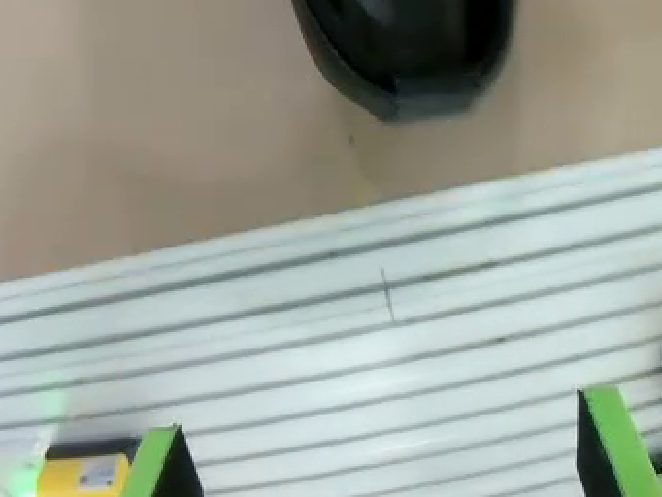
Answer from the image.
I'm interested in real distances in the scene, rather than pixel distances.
(1) How distant is point column 272, row 299 from point column 618, row 385?
Solution: 272 millimetres.
(2) How distant is point column 356, row 65 from point column 470, row 181?
Solution: 122 millimetres.
(3) How distant is point column 251, row 214 from point column 264, row 391?
Solution: 236 millimetres.
(4) Is point column 251, row 214 further away from the camera than point column 272, row 299? Answer yes or no.
Solution: No.
(5) Which has the lower depth value, point column 470, row 181 or point column 395, row 408?
Solution: Point column 470, row 181.
(6) Say the depth of point column 264, row 391.
Solution: 508 millimetres.
(7) What's the z-distance of point column 356, row 65 from the camera?
Solution: 191 millimetres.
(8) please estimate depth for point column 618, row 385
Solution: 508 millimetres.
